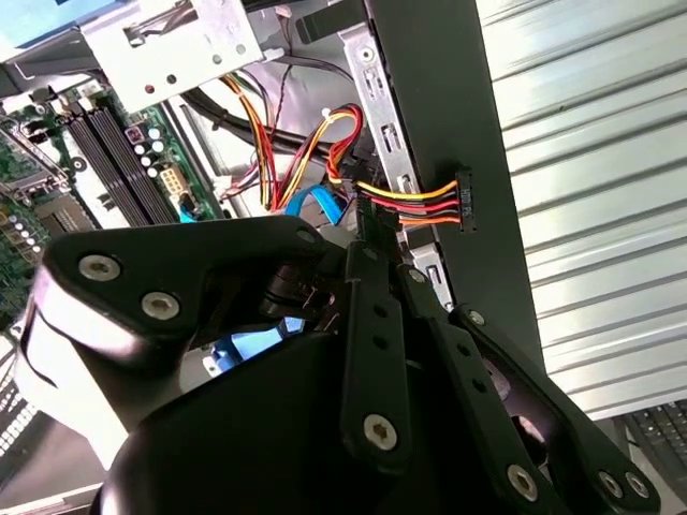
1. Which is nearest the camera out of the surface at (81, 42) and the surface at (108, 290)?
Closer: the surface at (108, 290)
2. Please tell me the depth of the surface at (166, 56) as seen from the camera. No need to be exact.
It's roughly 0.16 meters from the lens.
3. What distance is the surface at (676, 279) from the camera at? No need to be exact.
The surface at (676, 279) sits about 0.40 meters away.
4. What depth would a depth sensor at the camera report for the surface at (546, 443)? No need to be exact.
The camera is 0.10 meters from the surface at (546, 443).
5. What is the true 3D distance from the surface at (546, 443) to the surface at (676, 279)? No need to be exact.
Best guess: 0.41 meters.
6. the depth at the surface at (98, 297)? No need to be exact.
The depth is 0.07 meters.
